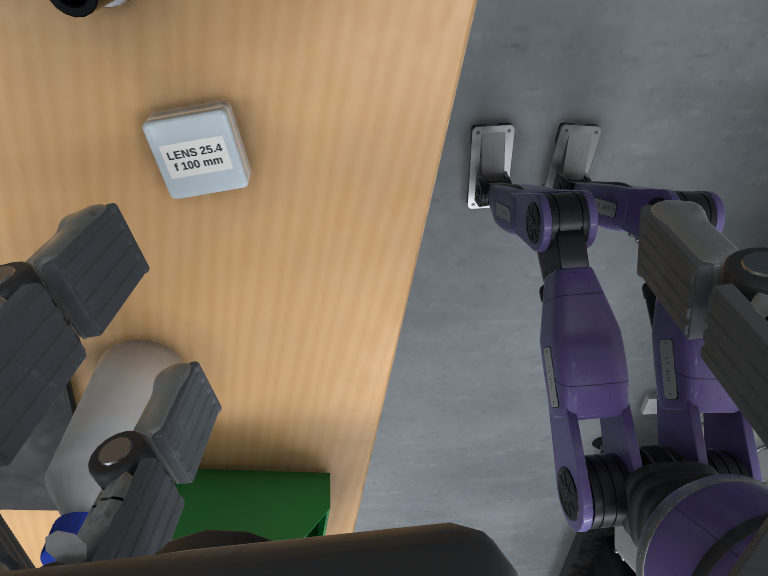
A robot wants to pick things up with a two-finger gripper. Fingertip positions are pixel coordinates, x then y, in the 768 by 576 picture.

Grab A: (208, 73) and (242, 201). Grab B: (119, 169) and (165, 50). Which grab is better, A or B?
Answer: A

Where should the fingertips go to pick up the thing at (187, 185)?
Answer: [[145, 156], [258, 136]]

